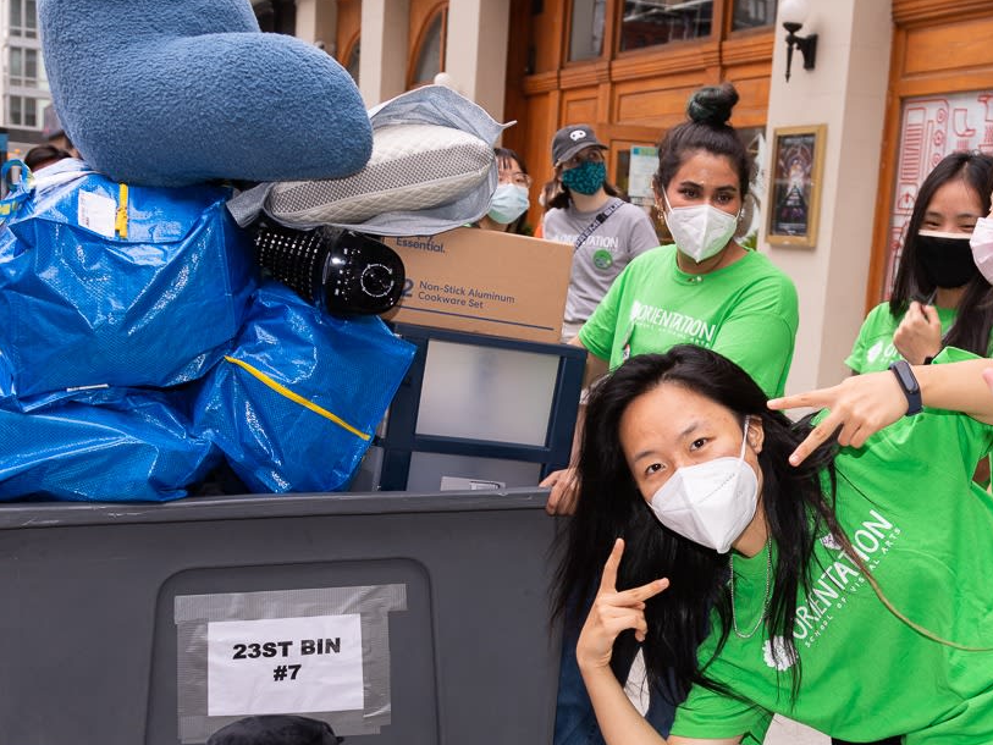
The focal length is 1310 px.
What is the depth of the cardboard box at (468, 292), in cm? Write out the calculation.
Opposite edges: (388, 244), (570, 269)
Real size: about 38.1 cm
Size in pixels = sqrt((570 - 388)^2 + (269 - 244)^2) = 184 px
Depth = focal length * real size / size in pixels = 1310 * 38.1 / 184 = 271.3 cm
